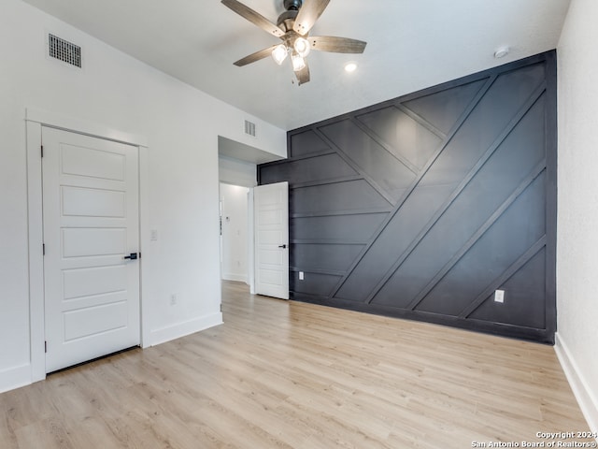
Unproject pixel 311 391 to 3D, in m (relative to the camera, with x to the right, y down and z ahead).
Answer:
(0.09, 1.25, 2.06)

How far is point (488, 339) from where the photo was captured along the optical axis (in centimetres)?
301

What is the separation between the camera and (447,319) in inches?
133

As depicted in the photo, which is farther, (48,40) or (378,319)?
(378,319)

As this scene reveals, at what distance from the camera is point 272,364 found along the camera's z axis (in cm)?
249

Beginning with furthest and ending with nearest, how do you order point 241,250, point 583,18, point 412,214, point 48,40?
point 241,250, point 412,214, point 48,40, point 583,18

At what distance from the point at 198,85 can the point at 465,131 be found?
328cm

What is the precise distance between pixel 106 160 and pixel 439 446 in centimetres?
344

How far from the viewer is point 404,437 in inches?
62.7

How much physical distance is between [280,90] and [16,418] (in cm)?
377

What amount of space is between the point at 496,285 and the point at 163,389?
3465mm

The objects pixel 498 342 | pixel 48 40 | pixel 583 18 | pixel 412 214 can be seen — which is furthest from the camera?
pixel 412 214

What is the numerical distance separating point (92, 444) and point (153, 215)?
2.03m

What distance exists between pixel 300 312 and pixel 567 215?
10.5 ft

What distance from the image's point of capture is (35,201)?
223 cm

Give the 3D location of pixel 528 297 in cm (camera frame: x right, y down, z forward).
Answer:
(245, 78, 293)

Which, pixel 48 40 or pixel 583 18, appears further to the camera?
pixel 48 40

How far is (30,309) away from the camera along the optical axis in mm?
2191

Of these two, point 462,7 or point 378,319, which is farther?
point 378,319

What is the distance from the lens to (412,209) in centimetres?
366

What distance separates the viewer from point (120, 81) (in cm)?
276

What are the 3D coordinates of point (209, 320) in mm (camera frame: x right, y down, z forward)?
(-1134, 1217, 3488)

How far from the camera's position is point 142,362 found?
2559 millimetres
